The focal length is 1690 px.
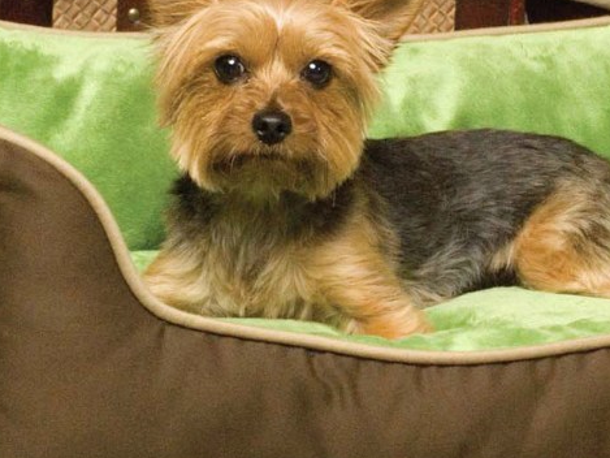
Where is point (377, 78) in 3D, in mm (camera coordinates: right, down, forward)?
(90, -186, 2092)

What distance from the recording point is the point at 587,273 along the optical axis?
7.29 ft

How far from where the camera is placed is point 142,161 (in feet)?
8.12

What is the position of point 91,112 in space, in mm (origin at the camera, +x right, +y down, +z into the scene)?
(-306, -168, 2445)

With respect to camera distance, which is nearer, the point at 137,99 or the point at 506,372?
the point at 506,372

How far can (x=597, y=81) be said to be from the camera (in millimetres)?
2514

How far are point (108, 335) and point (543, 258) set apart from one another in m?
0.79

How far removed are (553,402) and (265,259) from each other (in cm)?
51

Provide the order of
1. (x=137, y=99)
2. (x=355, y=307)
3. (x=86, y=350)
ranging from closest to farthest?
(x=86, y=350) < (x=355, y=307) < (x=137, y=99)

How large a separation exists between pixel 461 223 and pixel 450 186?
52 mm

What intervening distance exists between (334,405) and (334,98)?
1.55 feet

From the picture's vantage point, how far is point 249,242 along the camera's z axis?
2094 millimetres

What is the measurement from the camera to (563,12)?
3.66 metres

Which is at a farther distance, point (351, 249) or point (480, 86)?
point (480, 86)

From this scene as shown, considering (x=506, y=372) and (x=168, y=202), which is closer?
(x=506, y=372)

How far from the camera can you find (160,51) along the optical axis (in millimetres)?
2067

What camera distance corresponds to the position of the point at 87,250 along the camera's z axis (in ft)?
5.54

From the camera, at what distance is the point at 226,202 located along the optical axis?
2107 millimetres

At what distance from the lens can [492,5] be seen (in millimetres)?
3048

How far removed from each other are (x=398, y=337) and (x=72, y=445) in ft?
1.69

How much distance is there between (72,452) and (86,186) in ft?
0.86

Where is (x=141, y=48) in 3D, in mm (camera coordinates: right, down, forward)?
(-239, -263, 2474)

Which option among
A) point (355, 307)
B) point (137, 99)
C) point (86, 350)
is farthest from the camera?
point (137, 99)
